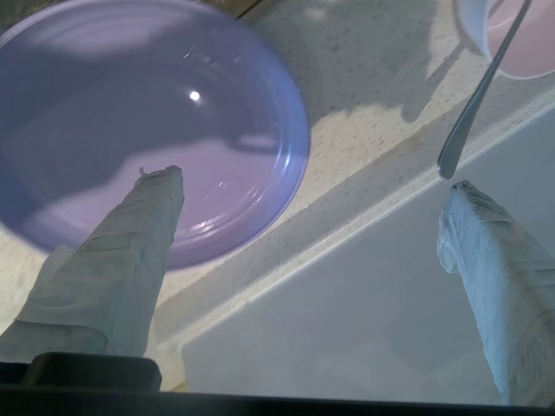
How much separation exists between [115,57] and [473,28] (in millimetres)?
224

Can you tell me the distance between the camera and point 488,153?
301mm

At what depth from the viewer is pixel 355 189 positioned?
33.0 centimetres

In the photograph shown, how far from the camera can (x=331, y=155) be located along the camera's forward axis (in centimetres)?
31.6

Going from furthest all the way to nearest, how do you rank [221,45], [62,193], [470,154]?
[470,154] → [62,193] → [221,45]

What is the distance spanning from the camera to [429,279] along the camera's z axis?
278 millimetres

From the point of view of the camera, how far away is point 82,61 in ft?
0.670

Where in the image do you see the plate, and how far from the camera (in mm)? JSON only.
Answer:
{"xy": [128, 116], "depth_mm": 227}

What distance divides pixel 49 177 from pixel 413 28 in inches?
10.47

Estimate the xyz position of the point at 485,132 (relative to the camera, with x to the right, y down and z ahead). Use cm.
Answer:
(16.8, -6.1, 29.9)

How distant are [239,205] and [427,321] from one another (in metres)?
0.164

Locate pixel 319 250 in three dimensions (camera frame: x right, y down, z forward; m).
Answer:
(0.037, 0.038, 0.334)

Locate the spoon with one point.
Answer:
(477, 98)

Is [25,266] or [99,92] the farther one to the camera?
[25,266]

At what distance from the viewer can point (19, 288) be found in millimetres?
289

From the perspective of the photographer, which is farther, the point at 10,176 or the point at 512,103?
the point at 512,103

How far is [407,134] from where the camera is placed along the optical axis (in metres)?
0.325

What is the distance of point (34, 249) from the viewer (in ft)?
0.848

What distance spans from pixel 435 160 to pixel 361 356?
0.167 meters

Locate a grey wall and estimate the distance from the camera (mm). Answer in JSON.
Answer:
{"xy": [398, 300], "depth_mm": 283}
